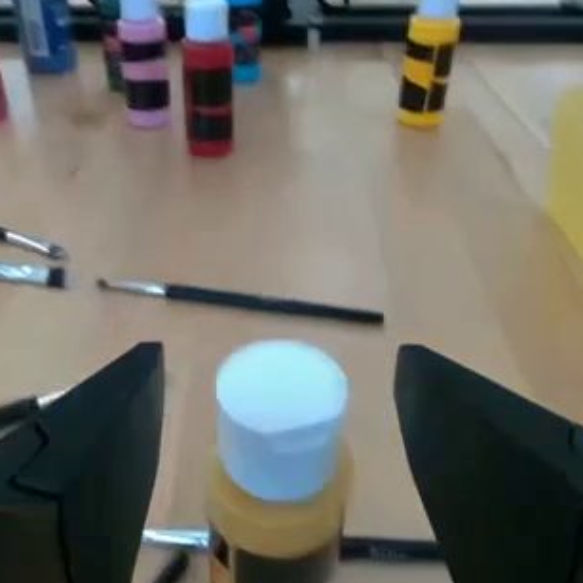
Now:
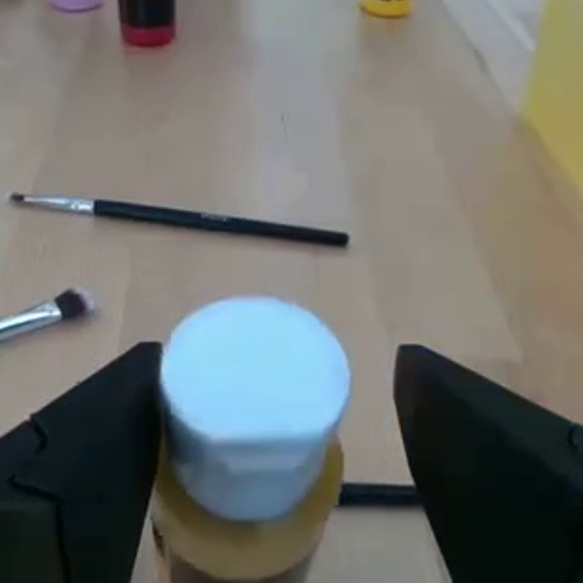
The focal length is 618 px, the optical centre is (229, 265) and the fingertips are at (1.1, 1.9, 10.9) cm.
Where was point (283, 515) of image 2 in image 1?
[316, 499]
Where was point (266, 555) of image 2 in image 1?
[300, 534]
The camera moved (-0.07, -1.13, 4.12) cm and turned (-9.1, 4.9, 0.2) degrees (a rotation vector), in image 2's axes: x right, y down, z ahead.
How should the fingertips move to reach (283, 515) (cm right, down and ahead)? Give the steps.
Same point in image 1: (316, 499)
Lens distortion: small
With the camera's turn undone = (316, 499) rotated by (9.1, -4.9, -0.2) degrees = (260, 391)
Parallax in y = 391 − 515 = -124 px
Pixels from centre = 391 − 265 = 126 px
Depth = (focal length × move down − pixels from centre × move ahead) / parallax = (618 × (-1.13) − 126 × 4.12) / (-124) = (-698.34 − 519.12) / (-124) = -1217.46 / (-124) = 9.8 cm
Right of the camera = (x − centre x) × depth / focal length = (283 − 229) × 9.8 / 618 = 0.9 cm
Down from the camera = (y − centre y) × depth / focal length = (515 − 265) × 9.8 / 618 = 4.0 cm
From the fingertips = (right, down, depth) − fingertips = (0.9, 4.0, 9.8) − (1.1, 1.9, 10.9) = (-0.2, 2.1, -1.1) cm
Is that point where the fingertips would close? maybe
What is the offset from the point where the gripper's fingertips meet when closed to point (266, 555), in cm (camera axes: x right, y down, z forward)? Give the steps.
Same point in image 1: (300, 534)
Lens distortion: small
With the camera's turn undone = (300, 534) rotated by (9.1, -4.9, -0.2) degrees = (245, 423)
Parallax in y = 423 − 555 = -132 px
Pixels from centre = 423 − 265 = 158 px
Depth = (focal length × move down − pixels from centre × move ahead) / parallax = (618 × (-1.13) − 158 × 4.12) / (-132) = (-698.34 − 650.96) / (-132) = -1349.3 / (-132) = 10.2 cm
Right of the camera = (x − centre x) × depth / focal length = (266 − 229) × 10.2 / 618 = 0.6 cm
Down from the camera = (y − centre y) × depth / focal length = (555 − 265) × 10.2 / 618 = 4.8 cm
From the fingertips = (right, down, depth) − fingertips = (0.6, 4.8, 10.2) − (1.1, 1.9, 10.9) = (-0.5, 2.9, -0.7) cm
Is that point where the fingertips would close? no
